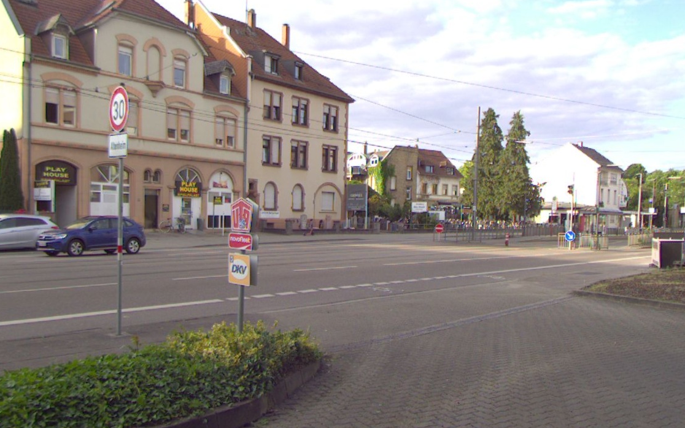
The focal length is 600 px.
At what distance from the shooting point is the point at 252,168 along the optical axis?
45.5m

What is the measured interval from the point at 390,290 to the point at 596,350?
6.72 metres

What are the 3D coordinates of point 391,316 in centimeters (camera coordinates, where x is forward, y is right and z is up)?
(1061, 85, -173)

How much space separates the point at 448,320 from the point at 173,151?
32797 mm

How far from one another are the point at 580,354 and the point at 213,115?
37858mm

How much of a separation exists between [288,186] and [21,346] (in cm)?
4169

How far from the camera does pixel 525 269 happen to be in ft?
67.3

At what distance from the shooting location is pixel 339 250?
86.6 ft

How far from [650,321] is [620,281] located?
15.5ft

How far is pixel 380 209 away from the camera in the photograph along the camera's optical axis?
65.2 m

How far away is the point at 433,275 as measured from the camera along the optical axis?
57.5ft

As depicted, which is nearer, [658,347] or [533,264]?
[658,347]

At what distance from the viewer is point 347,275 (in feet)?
54.9

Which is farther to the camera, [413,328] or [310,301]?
[310,301]

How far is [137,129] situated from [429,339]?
108 feet

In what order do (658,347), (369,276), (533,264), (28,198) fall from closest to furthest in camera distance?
(658,347) < (369,276) < (533,264) < (28,198)

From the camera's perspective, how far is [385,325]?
969cm

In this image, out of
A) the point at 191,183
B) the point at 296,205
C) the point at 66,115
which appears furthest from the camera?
the point at 296,205

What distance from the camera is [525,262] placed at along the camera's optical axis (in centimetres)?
2322

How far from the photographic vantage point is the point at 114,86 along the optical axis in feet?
27.1

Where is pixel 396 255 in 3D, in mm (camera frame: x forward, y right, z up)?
(23868, 2086, -1584)

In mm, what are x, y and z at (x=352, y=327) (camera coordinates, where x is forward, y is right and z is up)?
(9346, 152, -1702)

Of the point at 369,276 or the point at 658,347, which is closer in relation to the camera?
the point at 658,347
